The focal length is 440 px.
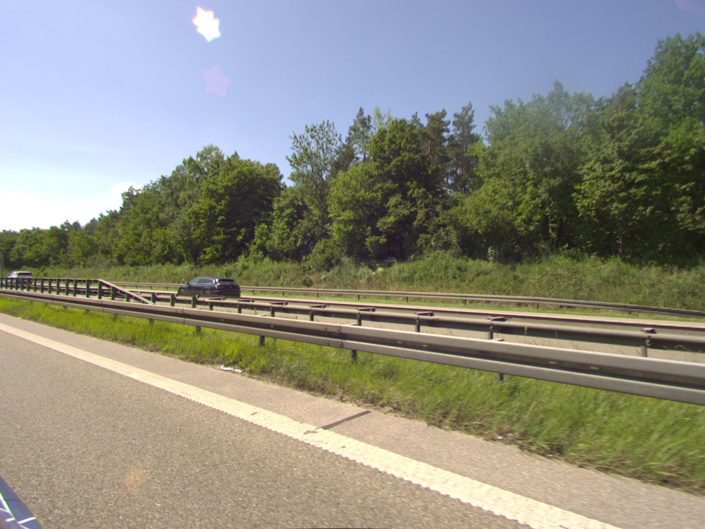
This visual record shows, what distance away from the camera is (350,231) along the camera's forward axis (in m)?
38.1

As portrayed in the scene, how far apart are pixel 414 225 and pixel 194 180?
4147 centimetres

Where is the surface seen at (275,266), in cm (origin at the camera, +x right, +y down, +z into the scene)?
(-760, 19, 4290)

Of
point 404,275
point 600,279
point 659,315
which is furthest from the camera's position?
point 404,275

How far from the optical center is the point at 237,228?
52398 millimetres

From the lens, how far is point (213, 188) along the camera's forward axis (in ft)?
174

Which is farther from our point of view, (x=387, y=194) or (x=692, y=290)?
(x=387, y=194)

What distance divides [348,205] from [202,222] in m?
22.8

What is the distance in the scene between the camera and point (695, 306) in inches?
824

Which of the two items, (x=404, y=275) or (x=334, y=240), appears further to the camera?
(x=334, y=240)

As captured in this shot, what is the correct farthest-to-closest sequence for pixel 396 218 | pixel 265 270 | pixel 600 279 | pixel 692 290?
pixel 265 270 > pixel 396 218 > pixel 600 279 > pixel 692 290

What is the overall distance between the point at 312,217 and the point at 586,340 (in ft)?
130

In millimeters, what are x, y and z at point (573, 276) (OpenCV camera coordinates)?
(12687, 661, 25677)

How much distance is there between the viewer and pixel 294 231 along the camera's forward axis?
45757 millimetres

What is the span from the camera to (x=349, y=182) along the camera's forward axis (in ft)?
128

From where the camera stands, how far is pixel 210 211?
172 feet

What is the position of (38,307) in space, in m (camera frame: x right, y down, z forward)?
(-10.36, 1.36, 14.21)

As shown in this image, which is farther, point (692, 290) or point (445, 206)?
point (445, 206)

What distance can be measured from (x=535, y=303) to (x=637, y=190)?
8834 millimetres

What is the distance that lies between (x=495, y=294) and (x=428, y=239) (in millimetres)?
8754

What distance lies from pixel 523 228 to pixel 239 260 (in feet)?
104

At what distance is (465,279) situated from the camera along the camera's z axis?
30409 mm

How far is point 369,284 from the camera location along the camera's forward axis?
1379 inches
